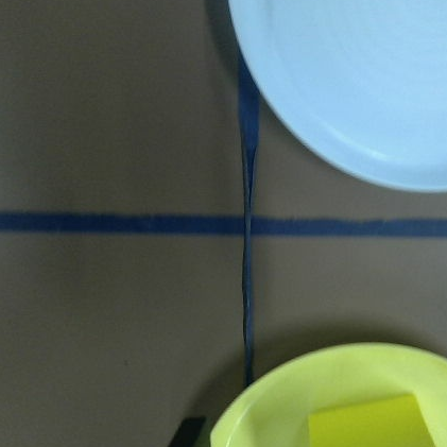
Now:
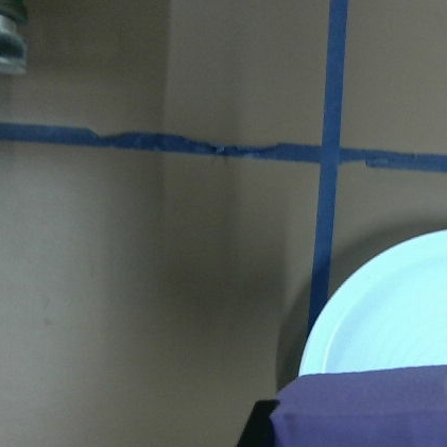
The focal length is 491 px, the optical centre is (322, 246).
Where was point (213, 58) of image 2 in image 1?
out of view
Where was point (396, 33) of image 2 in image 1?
out of view
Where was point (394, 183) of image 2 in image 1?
out of view
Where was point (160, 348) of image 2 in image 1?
[57, 26]
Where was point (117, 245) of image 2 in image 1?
out of view
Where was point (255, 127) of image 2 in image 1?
out of view
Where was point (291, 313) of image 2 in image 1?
out of view
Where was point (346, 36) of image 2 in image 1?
out of view
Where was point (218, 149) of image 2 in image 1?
out of view
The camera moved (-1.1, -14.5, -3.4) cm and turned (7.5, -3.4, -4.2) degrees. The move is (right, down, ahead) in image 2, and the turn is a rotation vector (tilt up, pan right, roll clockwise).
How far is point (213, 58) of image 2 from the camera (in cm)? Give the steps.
Match in image 1: out of view, so can't triangulate
Depth ≈ 27.7 cm
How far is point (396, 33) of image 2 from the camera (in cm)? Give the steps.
Match in image 1: out of view, so can't triangulate
Depth ≈ 27.4 cm
